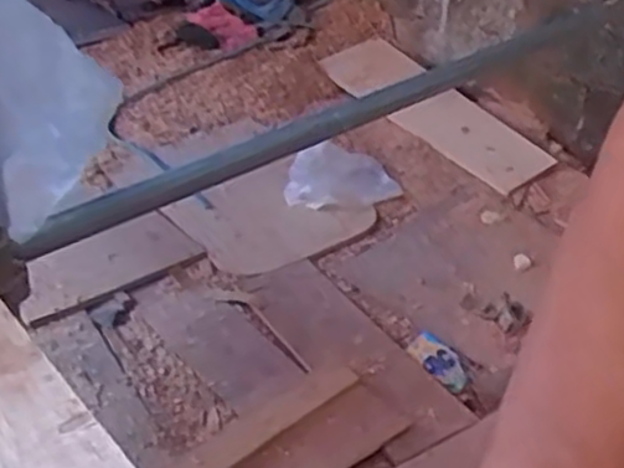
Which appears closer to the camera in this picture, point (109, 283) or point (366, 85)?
point (109, 283)

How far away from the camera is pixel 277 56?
284.0 centimetres

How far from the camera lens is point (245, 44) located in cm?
290.0

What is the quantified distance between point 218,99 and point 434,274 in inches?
38.67

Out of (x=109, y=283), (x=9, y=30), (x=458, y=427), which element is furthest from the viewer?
(x=109, y=283)

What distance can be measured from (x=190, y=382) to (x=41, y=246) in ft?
2.28

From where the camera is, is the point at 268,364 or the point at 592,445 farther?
the point at 268,364

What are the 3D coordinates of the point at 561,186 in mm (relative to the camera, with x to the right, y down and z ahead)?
(697, -131, 2364)

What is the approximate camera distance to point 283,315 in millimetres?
1944

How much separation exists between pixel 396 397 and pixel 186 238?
69.7 centimetres

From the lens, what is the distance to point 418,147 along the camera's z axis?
98.10 inches

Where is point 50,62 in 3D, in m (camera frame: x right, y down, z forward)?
(-0.282, -0.186, 0.940)

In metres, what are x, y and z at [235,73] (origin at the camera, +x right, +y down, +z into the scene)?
(-0.249, -0.520, 2.782)

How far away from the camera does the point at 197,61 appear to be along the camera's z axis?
112.18 inches

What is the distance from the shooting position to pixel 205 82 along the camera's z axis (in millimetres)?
2768

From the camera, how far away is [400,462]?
1596 mm

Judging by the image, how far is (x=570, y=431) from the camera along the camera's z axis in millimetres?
322

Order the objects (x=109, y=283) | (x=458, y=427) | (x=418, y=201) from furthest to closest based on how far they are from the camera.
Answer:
(x=418, y=201) → (x=109, y=283) → (x=458, y=427)

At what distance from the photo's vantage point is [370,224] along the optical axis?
7.401ft

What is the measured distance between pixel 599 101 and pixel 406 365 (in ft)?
3.54

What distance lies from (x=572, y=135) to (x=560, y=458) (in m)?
2.28

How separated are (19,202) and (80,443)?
0.50 meters

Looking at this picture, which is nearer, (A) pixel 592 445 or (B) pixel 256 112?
(A) pixel 592 445
